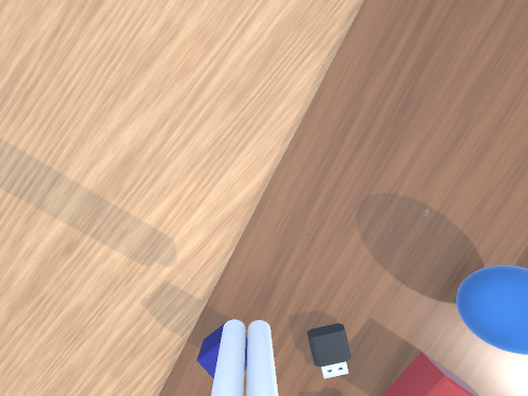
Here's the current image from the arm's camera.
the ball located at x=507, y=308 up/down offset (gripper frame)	up 1.6 cm
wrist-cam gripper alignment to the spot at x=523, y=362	right 16.0 cm, then down 3.6 cm
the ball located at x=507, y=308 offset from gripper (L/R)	right 11.0 cm
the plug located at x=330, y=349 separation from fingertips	5.3 cm
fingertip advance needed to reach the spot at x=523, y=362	2.3 cm
